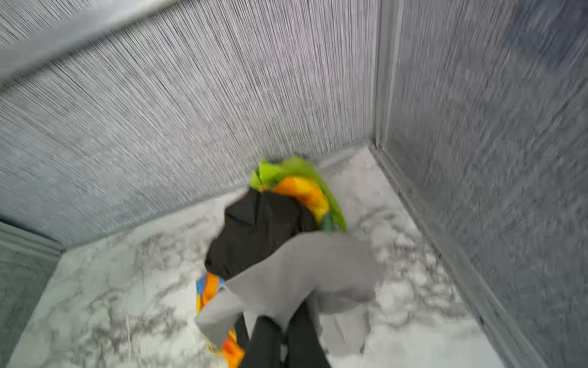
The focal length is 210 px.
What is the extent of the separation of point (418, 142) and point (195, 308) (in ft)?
2.085

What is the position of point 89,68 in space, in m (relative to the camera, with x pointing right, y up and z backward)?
(-0.399, 0.207, -0.417)

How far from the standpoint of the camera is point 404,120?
502 mm

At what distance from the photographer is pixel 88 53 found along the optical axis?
15.71 inches

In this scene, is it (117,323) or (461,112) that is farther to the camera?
(117,323)

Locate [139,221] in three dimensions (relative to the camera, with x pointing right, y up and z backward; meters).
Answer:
(-0.526, -0.149, -0.739)

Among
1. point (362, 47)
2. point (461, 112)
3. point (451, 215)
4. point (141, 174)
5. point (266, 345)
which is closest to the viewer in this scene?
point (266, 345)

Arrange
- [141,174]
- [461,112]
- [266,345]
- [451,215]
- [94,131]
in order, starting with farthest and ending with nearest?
[141,174], [94,131], [451,215], [461,112], [266,345]

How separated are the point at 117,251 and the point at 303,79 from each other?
2.488 feet

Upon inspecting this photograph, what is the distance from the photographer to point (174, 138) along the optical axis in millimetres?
565

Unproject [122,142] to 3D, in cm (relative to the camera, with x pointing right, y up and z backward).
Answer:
(-43.5, 8.6, -55.0)

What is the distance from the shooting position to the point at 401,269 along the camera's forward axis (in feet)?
1.357

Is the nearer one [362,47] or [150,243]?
[362,47]

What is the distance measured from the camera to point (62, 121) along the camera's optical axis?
1.593 ft

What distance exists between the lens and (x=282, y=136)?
0.613 meters

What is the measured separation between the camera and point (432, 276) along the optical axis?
39.3cm

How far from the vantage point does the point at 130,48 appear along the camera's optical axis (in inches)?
15.96

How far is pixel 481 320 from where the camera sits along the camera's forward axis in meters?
0.355

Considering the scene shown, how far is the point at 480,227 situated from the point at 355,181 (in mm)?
259

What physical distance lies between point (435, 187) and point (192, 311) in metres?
0.625

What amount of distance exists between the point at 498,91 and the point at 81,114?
786mm

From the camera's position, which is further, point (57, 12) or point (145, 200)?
point (145, 200)

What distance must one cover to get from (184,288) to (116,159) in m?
0.386
